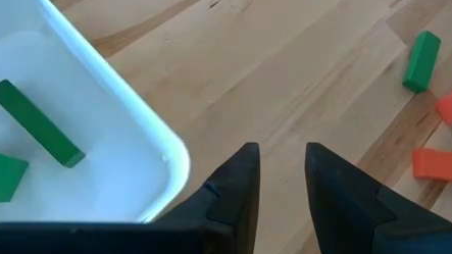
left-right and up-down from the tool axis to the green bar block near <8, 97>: left: 191 millimetres and down: 23 millimetres
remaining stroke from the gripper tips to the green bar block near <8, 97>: 128 millimetres
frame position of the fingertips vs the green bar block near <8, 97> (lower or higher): lower
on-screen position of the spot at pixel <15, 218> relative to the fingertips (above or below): below
